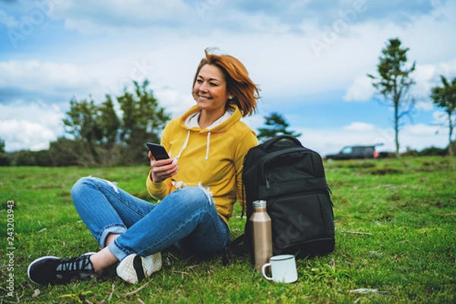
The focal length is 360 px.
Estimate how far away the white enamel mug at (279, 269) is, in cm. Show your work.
Endpoints: (261, 269), (296, 269)
Real size ~ 25.9 cm
Apparent size = 296 - 261 = 35 px
Depth = focal length * real size / apparent size = 360 * 25.9 / 35 = 266.4 cm
